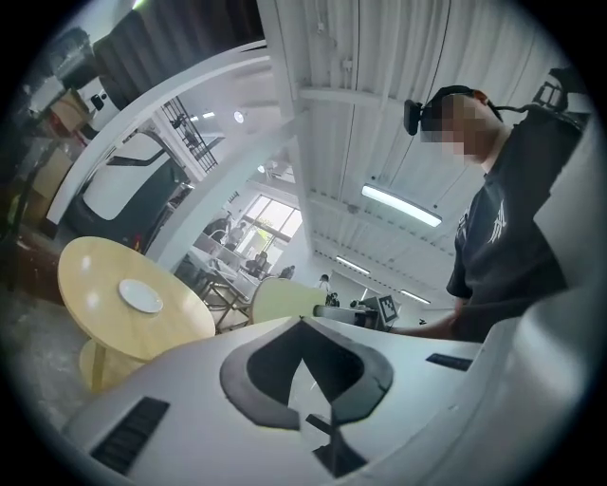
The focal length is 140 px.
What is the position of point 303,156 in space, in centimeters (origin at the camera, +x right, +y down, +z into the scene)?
(0.6, -131.1, 196.8)

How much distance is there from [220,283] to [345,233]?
3.199m

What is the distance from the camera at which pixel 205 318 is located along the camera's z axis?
1.504 ft

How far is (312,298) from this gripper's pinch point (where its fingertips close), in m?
0.148

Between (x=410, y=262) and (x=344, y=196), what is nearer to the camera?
(x=344, y=196)

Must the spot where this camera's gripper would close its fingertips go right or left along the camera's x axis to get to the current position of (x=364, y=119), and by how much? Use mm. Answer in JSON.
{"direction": "right", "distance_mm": 667}

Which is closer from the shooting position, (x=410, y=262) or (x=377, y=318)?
(x=377, y=318)

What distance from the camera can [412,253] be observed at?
275.5 cm

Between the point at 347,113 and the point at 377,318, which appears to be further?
the point at 347,113

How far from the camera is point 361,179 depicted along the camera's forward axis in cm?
199.5

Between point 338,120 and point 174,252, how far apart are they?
2.143m

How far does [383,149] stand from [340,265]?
370.0 centimetres

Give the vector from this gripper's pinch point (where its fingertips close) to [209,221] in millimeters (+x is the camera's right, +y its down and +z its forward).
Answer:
(-798, -233, 960)

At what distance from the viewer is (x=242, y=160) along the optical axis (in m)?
1.098

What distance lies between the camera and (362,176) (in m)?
1.927

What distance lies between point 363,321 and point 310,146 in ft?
7.594

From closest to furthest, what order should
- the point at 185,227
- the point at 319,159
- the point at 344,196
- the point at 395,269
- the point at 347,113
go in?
1. the point at 185,227
2. the point at 347,113
3. the point at 319,159
4. the point at 344,196
5. the point at 395,269

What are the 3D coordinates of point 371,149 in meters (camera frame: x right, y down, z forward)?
(0.838, -1.159, 1.495)

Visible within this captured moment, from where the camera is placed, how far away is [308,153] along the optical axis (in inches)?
78.94

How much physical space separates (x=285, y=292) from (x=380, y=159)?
2.023 m

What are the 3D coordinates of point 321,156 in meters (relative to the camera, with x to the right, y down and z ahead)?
(0.281, -1.330, 1.987)

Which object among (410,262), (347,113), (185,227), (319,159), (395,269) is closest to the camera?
(185,227)

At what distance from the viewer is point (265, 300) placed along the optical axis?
210 millimetres

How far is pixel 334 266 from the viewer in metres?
4.609

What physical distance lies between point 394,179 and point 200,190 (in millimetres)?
2229

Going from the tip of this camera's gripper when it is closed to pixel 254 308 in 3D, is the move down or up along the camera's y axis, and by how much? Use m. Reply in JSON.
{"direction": "down", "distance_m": 0.045}

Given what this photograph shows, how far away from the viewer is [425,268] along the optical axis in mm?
2866
